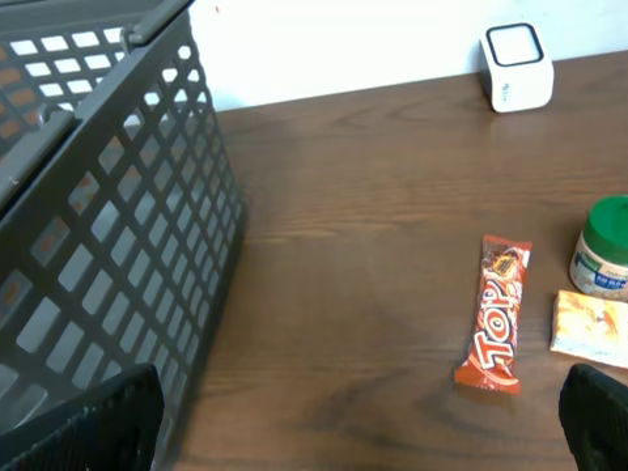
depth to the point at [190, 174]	0.386 m
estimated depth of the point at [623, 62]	0.642 m
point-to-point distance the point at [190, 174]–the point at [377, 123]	0.372 m
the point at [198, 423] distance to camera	0.401 m
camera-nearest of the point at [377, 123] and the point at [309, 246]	the point at [309, 246]
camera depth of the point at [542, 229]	0.456 m
